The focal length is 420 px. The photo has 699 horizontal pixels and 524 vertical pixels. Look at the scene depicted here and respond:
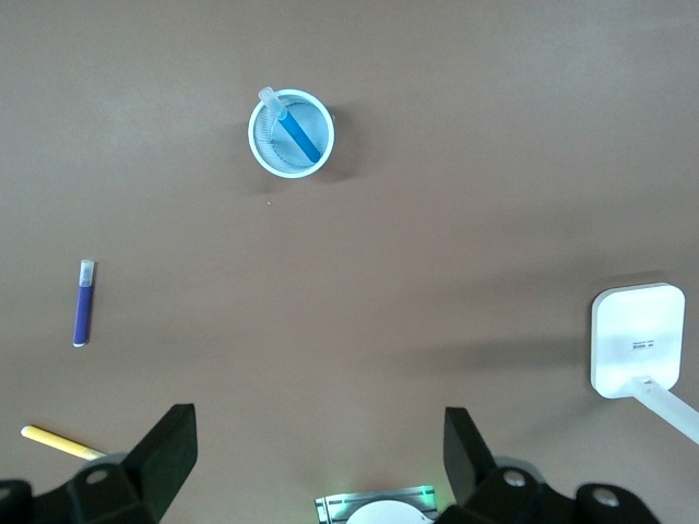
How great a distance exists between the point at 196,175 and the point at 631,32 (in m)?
0.56

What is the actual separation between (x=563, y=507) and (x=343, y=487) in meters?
0.65

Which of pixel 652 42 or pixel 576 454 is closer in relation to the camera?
pixel 652 42

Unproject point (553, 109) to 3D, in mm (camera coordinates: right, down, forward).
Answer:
(251, -192, 523)

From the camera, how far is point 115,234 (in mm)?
573

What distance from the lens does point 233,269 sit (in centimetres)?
58.4

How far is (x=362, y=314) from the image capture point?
59.9 centimetres

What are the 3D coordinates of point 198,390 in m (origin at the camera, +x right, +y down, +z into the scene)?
(-0.232, 0.191, 0.634)

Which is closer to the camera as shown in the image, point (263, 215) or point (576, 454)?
point (263, 215)

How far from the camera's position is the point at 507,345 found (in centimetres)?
60.8

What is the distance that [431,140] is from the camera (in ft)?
1.76

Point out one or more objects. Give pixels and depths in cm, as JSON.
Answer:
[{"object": "marker", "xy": [294, 127], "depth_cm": 46.2}]

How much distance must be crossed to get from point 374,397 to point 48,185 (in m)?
0.54

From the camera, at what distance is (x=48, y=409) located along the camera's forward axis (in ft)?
2.12

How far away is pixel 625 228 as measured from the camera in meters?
0.56

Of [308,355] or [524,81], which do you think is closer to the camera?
[524,81]

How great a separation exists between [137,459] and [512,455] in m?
0.67

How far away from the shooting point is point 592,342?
59.8 cm
